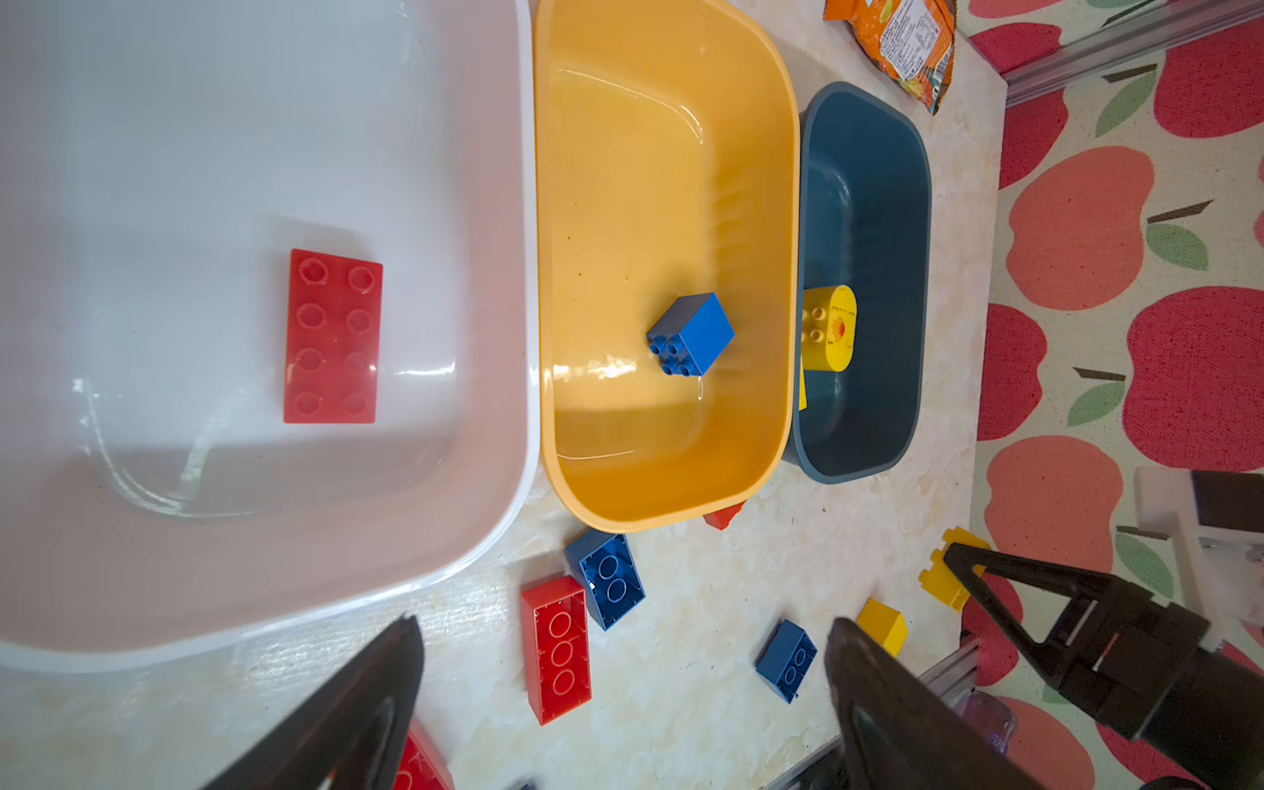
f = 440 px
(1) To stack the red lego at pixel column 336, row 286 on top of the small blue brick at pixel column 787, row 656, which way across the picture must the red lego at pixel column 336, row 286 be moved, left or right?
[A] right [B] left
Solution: A
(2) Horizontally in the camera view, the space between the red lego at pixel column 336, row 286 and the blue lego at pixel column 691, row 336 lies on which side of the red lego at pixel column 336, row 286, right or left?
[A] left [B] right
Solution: B
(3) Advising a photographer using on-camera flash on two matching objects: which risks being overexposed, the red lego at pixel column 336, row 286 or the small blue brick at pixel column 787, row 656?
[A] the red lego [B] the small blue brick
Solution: A
